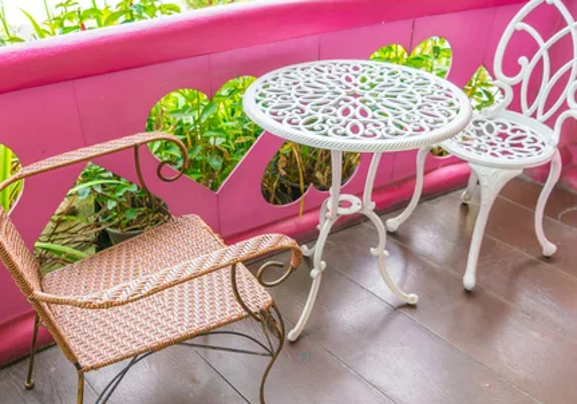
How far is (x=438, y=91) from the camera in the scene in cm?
165

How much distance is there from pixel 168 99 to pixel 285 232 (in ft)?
2.06

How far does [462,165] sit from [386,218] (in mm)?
532

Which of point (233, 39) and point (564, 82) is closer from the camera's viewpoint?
point (233, 39)

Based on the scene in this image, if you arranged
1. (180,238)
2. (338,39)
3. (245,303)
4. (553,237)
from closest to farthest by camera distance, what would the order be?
1. (245,303)
2. (180,238)
3. (338,39)
4. (553,237)

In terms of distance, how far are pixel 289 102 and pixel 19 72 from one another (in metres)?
0.67

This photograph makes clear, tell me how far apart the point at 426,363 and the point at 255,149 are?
2.88 ft

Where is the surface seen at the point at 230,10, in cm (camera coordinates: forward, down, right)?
(162, -54, -16)

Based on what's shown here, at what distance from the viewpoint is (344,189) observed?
219 cm

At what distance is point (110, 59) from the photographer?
4.86 feet

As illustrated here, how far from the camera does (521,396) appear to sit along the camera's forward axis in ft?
5.10

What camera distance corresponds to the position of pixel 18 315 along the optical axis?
5.45 ft

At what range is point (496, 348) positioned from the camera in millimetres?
1711

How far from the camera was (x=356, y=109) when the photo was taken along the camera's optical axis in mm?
1511

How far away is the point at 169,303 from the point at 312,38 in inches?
39.8

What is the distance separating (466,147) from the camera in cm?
188

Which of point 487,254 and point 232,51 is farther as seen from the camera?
point 487,254

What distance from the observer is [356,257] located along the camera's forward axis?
2.06 meters

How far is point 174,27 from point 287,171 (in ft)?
2.67

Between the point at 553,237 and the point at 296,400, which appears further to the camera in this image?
the point at 553,237

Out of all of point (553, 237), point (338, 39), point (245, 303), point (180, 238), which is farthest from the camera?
point (553, 237)

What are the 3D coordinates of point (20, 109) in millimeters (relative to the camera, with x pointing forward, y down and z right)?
(1419, -231, -668)

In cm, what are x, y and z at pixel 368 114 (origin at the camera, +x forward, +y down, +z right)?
(150, -23, 21)
